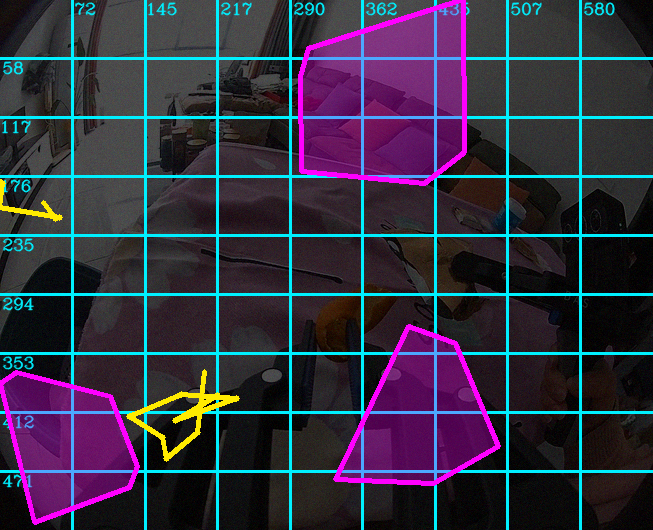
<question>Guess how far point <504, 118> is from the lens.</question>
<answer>118.9 centimetres.</answer>
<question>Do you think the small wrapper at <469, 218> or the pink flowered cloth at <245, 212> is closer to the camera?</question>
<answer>The pink flowered cloth.</answer>
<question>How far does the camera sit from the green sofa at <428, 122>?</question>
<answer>150.7 centimetres.</answer>
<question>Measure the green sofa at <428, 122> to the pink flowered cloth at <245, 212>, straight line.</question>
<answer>179.7 centimetres.</answer>
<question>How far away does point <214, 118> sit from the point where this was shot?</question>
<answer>116.8 centimetres.</answer>
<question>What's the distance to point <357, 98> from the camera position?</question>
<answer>176.1 centimetres.</answer>
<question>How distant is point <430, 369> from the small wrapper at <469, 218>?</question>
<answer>30.8 centimetres.</answer>
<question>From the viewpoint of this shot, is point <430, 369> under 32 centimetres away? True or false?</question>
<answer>True.</answer>
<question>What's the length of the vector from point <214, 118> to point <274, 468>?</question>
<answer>156.9 centimetres.</answer>
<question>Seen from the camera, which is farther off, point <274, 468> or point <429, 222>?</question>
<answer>Point <429, 222>.</answer>
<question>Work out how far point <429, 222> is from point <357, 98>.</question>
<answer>193.9 centimetres.</answer>
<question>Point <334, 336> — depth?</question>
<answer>11.2 centimetres.</answer>
